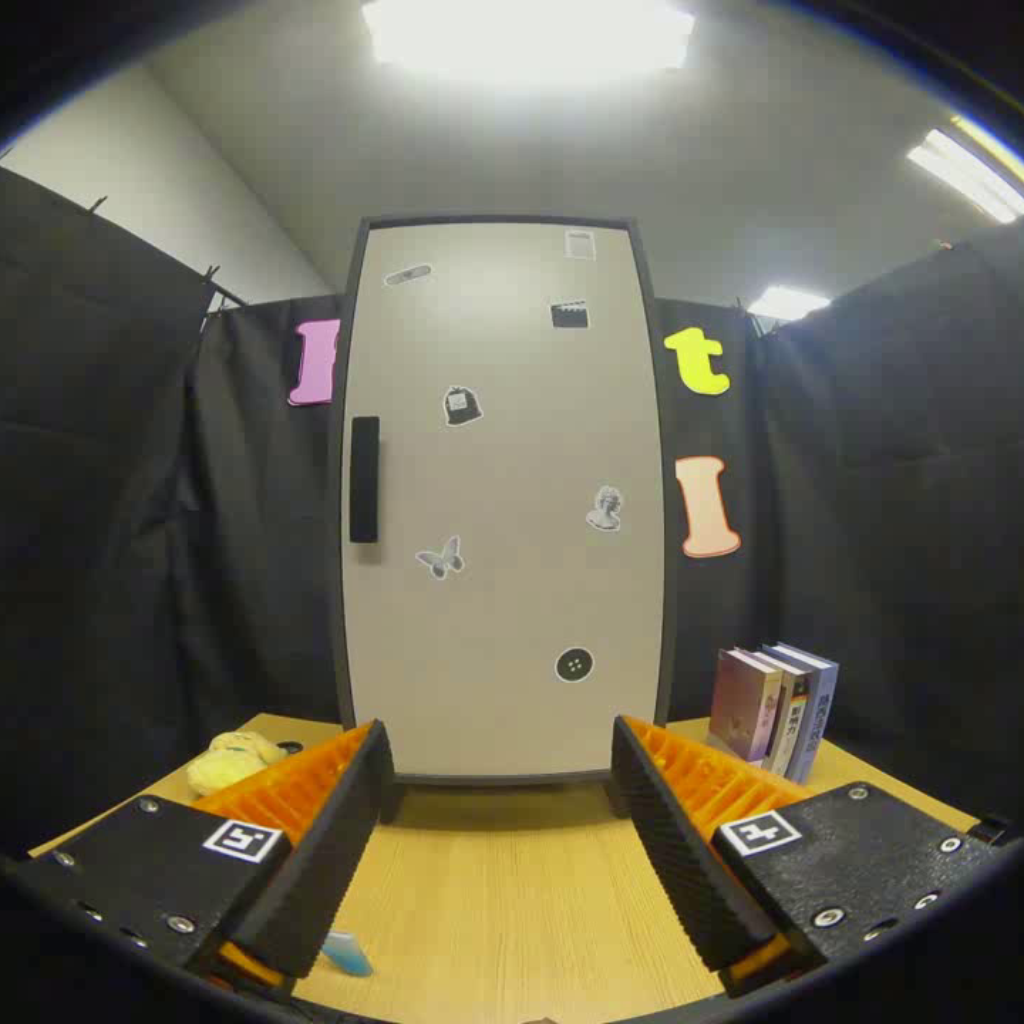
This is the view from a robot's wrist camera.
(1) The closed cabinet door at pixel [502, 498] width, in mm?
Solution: Looks like 333 mm.
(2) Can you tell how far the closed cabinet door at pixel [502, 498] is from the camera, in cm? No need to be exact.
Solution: It's 46 cm away.
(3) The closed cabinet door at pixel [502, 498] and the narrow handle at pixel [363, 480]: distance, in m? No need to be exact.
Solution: That's roughly 0.14 m.
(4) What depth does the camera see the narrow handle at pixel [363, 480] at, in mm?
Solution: About 441 mm.
